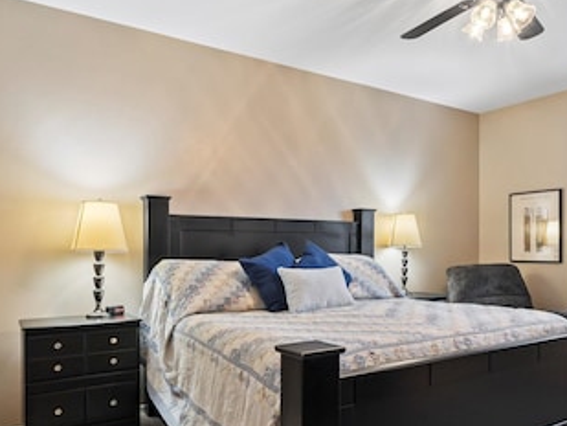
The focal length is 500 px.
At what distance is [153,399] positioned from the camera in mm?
3271

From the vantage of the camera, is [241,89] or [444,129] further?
[444,129]

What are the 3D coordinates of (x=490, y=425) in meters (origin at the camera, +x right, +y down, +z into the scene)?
(0.96, 0.98, 2.12)

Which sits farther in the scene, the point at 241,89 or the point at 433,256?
the point at 433,256

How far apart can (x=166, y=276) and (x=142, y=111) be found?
4.17 feet

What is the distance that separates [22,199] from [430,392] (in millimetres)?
2786

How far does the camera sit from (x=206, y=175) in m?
3.96

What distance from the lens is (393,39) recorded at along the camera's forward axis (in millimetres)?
3710

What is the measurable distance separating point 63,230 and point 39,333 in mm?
812

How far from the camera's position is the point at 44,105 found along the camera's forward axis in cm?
348

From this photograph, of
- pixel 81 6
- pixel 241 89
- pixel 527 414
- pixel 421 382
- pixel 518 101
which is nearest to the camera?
pixel 421 382

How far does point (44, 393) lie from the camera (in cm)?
289

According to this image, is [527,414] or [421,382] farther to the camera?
[527,414]

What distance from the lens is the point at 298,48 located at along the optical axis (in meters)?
3.97

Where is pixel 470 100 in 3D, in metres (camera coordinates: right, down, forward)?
(1.99, -1.18, 5.11)

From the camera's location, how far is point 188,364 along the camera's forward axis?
2.59m

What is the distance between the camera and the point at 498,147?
17.6 ft

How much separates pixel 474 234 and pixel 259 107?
2.90m

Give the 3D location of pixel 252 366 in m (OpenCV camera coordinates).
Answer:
(-0.11, 0.61, 1.95)

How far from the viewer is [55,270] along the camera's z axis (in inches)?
136

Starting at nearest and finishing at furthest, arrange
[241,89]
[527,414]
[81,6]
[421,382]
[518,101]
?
[421,382] → [527,414] → [81,6] → [241,89] → [518,101]

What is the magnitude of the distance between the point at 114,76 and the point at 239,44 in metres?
0.94

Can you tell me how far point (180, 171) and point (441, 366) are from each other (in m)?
2.55
